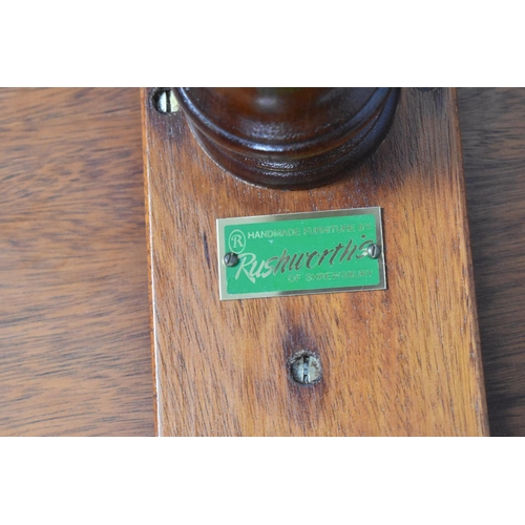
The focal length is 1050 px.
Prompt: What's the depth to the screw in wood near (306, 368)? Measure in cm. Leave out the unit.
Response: 29.5

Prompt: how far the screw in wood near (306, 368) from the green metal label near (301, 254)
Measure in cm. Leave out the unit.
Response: 3.2

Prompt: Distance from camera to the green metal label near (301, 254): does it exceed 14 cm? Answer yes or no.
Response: yes

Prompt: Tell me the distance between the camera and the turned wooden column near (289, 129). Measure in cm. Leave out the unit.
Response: 25.0

